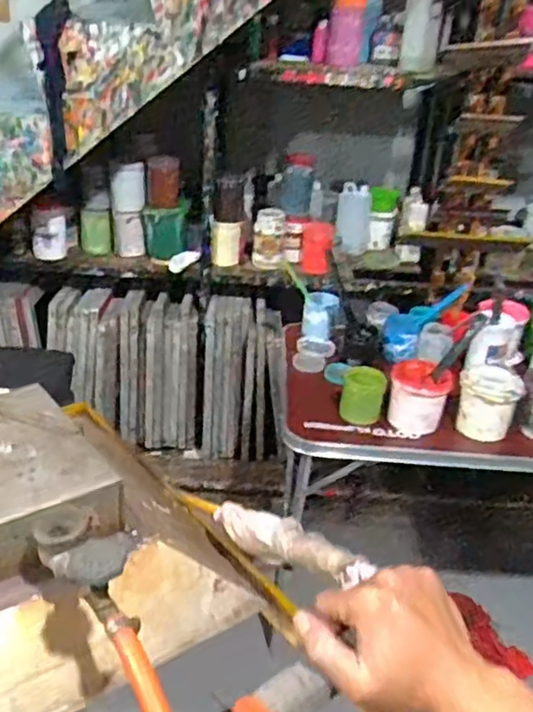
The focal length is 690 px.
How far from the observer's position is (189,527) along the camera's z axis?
759 mm

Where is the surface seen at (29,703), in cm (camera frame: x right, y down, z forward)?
(-19.6, 28.8, 56.0)

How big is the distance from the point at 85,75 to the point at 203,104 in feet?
1.072

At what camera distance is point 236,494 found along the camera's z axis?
2310 millimetres

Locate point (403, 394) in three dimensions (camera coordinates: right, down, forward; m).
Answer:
(0.290, 0.081, 1.475)

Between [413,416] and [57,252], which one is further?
[57,252]

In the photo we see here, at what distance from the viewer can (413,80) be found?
1789 mm

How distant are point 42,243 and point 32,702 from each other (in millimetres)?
1623

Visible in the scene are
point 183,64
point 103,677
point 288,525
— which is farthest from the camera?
point 183,64

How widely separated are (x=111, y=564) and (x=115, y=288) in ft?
5.473

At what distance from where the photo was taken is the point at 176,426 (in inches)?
89.46

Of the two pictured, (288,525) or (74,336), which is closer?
(288,525)

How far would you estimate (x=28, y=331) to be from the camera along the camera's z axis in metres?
2.121

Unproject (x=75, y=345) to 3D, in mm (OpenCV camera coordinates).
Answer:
(-582, -31, 2096)

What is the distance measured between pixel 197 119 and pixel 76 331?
72.1cm

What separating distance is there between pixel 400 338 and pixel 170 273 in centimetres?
73.3

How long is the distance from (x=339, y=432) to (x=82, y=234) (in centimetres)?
101.4

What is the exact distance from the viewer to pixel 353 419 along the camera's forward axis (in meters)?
1.540

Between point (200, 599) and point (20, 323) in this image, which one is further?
point (20, 323)

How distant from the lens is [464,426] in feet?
5.067

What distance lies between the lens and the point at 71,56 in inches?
62.99

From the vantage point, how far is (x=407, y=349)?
5.732 feet

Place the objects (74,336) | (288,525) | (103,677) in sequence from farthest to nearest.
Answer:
(74,336) > (288,525) > (103,677)
